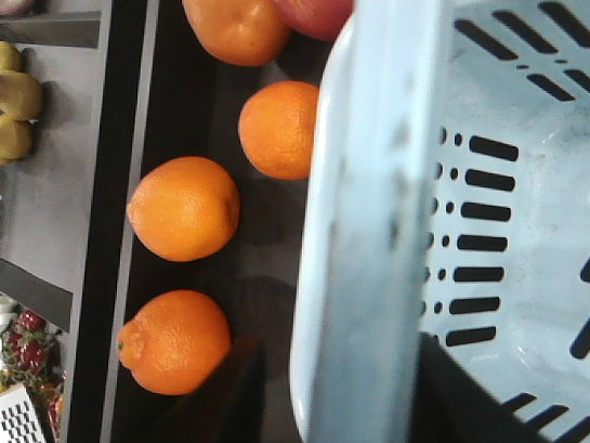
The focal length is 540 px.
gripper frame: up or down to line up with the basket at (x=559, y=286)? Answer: down
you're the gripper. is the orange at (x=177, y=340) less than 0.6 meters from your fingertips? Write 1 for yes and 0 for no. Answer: 1
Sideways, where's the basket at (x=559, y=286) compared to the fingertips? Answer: 0.120 meters to the right
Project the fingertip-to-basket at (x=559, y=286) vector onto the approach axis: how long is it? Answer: 0.152 meters
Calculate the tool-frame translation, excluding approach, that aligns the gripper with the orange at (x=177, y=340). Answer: 0.128 meters to the left, 0.175 meters down
